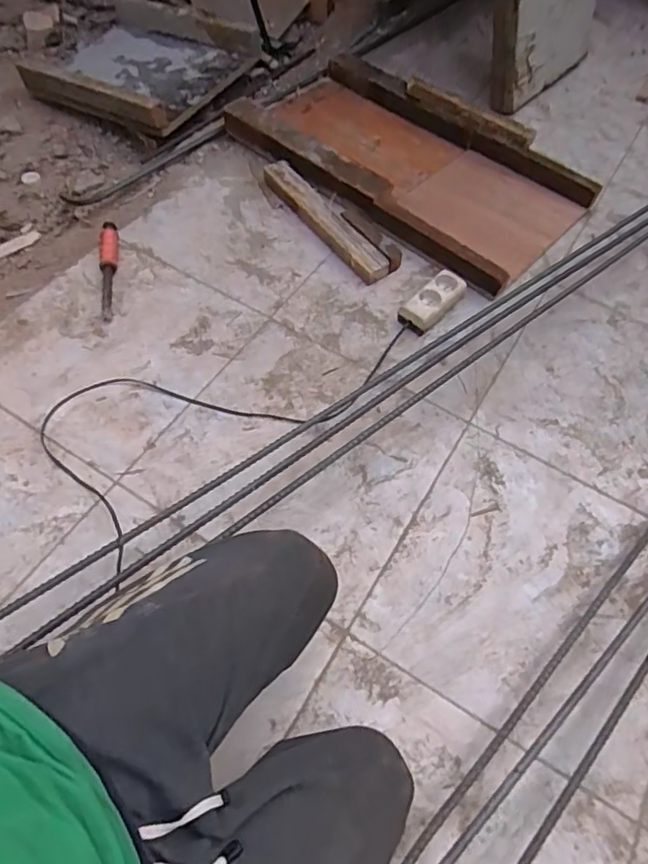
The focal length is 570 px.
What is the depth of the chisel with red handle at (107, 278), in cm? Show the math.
Endpoints: (109, 221), (108, 323)
True size ≈ 18.4 cm
Size in pixels = √((109 − 108)² + (323 − 221)²) = 102 px
Depth = focal length × true size / size in pixels = 570 × 18.4 / 102 = 102.8 cm
